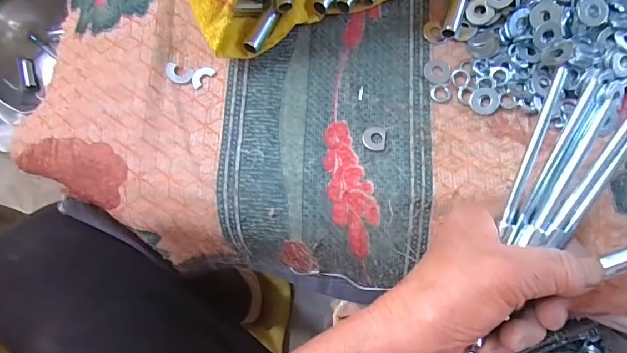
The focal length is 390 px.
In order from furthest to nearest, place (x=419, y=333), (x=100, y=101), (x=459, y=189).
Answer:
(x=100, y=101) > (x=459, y=189) > (x=419, y=333)

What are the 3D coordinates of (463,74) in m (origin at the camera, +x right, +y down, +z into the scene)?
(0.104, -0.071, 0.268)

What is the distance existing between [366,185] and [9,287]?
229 millimetres

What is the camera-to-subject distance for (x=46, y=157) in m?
0.275

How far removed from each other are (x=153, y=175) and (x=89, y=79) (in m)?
0.086

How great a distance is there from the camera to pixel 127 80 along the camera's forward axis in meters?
0.271

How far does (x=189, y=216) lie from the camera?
261 mm

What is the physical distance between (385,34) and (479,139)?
100 millimetres

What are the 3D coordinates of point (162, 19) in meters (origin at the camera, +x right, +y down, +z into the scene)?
(-0.104, -0.109, 0.278)

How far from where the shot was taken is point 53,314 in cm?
24.3

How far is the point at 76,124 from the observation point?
10.67 inches

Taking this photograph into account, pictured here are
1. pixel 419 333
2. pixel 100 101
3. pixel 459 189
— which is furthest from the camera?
pixel 100 101

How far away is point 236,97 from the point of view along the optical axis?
270 mm

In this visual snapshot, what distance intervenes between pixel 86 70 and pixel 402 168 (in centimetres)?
23.1

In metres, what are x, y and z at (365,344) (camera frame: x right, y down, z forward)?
(0.026, 0.086, 0.191)

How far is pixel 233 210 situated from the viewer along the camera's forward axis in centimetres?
25.6

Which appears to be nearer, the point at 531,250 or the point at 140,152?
the point at 531,250

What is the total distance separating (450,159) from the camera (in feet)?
0.827

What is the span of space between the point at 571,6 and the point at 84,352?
394 millimetres

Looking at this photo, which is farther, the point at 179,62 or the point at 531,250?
the point at 179,62

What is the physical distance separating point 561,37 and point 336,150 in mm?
168

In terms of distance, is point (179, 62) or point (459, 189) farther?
point (179, 62)

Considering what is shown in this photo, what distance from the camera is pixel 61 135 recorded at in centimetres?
27.3
